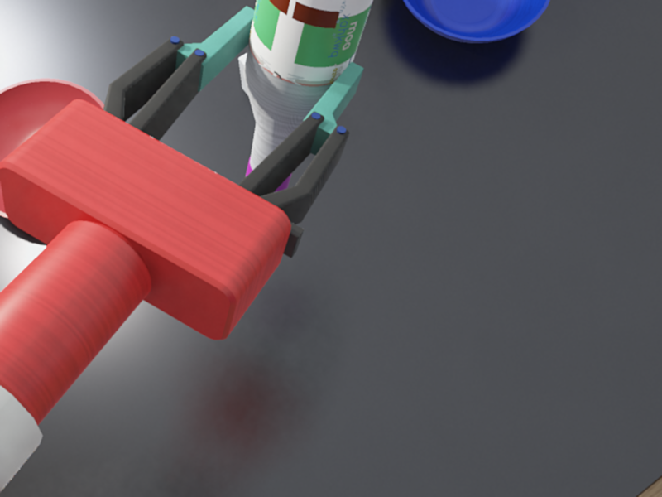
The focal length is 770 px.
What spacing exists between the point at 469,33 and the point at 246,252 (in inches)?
21.79

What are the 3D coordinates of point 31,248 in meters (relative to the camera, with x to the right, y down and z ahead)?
(-0.277, 0.000, 0.717)

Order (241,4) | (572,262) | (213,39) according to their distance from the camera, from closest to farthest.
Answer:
(213,39)
(572,262)
(241,4)

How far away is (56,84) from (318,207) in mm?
271

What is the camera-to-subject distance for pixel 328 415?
0.684m

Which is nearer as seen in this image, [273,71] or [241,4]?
[273,71]

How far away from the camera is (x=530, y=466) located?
0.679 m

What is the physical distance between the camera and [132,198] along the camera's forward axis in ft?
1.073

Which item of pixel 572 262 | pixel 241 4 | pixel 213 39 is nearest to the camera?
pixel 213 39

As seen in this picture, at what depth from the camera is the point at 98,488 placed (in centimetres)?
65.7

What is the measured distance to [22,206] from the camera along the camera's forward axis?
340 millimetres

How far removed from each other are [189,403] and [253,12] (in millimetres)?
372

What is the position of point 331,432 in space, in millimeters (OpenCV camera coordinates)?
(0, 162, 679)

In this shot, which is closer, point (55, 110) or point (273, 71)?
point (273, 71)

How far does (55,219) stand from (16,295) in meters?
0.053

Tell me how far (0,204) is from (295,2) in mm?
435

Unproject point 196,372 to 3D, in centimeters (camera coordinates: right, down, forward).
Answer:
(-12.0, 11.0, 69.0)

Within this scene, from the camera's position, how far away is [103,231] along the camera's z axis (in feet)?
1.031

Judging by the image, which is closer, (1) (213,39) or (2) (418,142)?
(1) (213,39)

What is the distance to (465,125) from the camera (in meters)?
0.776

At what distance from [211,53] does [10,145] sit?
0.409 m

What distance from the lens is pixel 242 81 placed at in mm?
762

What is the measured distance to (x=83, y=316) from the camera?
0.972ft
